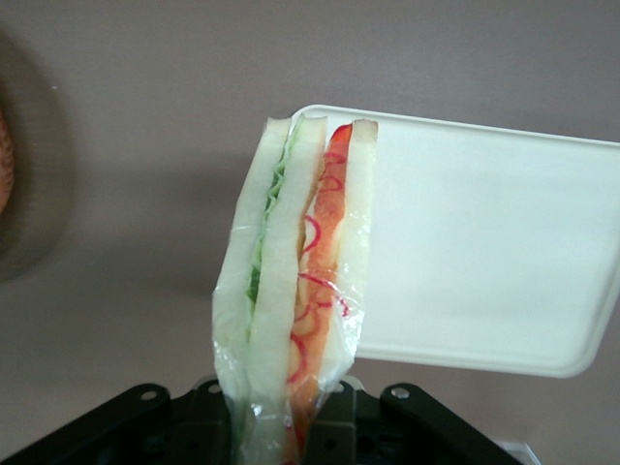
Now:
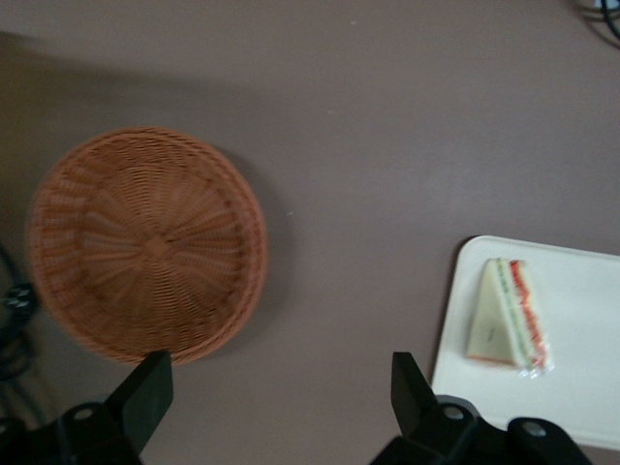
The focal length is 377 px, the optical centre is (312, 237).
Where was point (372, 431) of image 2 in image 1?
[208, 359]
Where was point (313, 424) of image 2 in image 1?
[137, 354]
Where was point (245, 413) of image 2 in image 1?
[54, 345]
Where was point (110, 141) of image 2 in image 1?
out of view
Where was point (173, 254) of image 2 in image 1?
out of view
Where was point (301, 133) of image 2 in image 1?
out of view
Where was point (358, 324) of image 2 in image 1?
[171, 233]
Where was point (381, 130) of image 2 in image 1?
out of view
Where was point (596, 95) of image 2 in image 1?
out of view
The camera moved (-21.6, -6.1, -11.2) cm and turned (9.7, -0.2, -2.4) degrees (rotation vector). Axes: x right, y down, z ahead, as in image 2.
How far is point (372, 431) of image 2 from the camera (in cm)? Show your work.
Same point in image 1: (208, 359)
Lens distortion: small
Corrected for the turn = (208, 359) rotated by (-9.7, 0.2, 2.4) degrees = (195, 429)
Shift in x = 195 - 372 = -177 px
Pixels from centre = 195 - 312 = -117 px
Depth = (focal length * move right - pixels from centre * move ahead) / shift = (377 * (-21.6) - (-117) * (-11.2)) / (-177) = (-8143.2 - 1310.4) / (-177) = -9453.6 / (-177) = 53.4 cm
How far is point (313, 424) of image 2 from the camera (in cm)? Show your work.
Same point in image 1: (137, 354)
Lens distortion: small
Corrected for the turn = (137, 354) rotated by (-9.7, 0.2, 2.4) degrees = (120, 420)
Shift in x = 120 - 313 = -193 px
Pixels from centre = 120 - 312 = -192 px
Depth = (focal length * move right - pixels from centre * move ahead) / shift = (377 * (-21.6) - (-192) * (-11.2)) / (-193) = (-8143.2 - 2150.4) / (-193) = -10293.6 / (-193) = 53.3 cm
